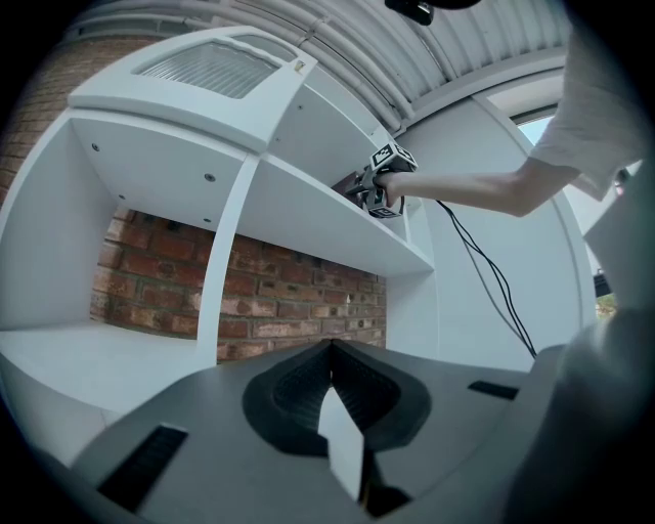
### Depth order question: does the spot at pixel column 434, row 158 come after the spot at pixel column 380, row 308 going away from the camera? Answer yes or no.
yes

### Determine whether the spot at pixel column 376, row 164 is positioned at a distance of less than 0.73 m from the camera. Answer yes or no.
yes

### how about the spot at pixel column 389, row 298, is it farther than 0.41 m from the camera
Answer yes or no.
yes

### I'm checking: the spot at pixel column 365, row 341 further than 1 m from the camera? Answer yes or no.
no

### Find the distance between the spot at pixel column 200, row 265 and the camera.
0.319 m

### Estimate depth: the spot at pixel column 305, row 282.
0.515 m

